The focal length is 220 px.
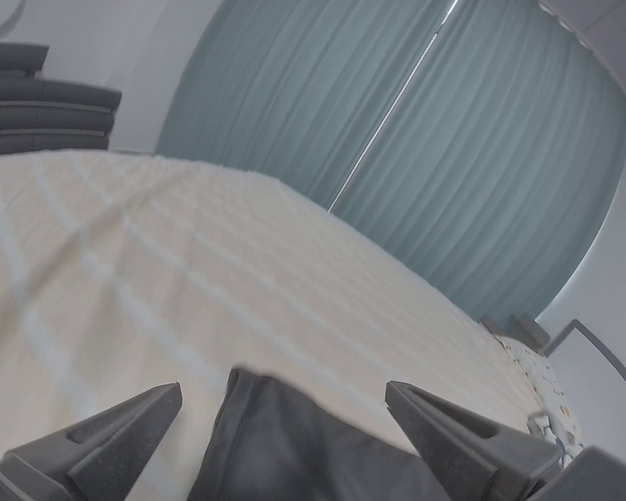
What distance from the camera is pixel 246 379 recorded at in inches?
5.40

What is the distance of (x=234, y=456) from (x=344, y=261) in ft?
1.570

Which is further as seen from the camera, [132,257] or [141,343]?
[132,257]

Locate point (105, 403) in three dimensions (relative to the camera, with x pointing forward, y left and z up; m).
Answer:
(0.072, 0.114, -0.083)

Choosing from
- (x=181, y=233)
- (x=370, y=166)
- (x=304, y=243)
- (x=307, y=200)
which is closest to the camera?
(x=181, y=233)

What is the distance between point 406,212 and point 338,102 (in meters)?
0.797

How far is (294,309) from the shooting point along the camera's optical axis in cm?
26.3

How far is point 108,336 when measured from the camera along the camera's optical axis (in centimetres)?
10.5

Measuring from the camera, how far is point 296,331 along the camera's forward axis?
22.8cm

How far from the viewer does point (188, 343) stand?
0.143 m

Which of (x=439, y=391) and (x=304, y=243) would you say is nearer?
(x=439, y=391)

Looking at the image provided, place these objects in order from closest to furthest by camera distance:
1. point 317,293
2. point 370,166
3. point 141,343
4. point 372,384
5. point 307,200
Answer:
point 141,343, point 372,384, point 317,293, point 307,200, point 370,166

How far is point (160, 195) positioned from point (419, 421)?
41.4 centimetres

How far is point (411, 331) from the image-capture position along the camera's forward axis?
415mm

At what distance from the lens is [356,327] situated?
1.014 ft

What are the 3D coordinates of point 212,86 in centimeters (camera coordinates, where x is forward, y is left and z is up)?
(142.6, 73.0, 130.5)

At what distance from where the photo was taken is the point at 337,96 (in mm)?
1277

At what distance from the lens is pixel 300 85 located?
51.40 inches

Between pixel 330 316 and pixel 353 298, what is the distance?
0.105 m

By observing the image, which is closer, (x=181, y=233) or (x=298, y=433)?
(x=298, y=433)

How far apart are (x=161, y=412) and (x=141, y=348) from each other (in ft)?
0.258

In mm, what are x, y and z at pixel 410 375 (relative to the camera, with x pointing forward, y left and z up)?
(277, -145, -172)

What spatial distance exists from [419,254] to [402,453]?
1.372 meters
